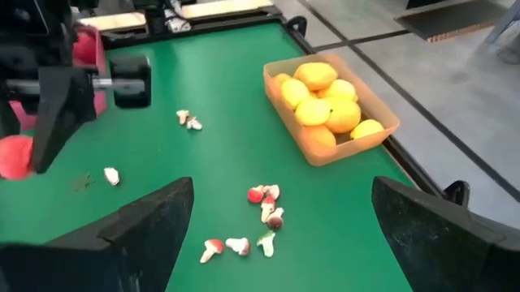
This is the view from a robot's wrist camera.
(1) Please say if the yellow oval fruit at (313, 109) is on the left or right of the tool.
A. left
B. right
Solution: B. right
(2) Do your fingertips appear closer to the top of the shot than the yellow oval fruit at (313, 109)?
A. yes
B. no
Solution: B. no
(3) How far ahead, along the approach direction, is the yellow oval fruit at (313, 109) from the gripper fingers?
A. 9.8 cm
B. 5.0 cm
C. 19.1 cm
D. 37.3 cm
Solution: D. 37.3 cm
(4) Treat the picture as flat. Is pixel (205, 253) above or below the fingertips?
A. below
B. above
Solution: A. below
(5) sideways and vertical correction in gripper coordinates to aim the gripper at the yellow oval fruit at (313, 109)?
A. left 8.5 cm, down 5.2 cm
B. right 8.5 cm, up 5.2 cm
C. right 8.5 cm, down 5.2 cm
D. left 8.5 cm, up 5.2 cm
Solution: C. right 8.5 cm, down 5.2 cm
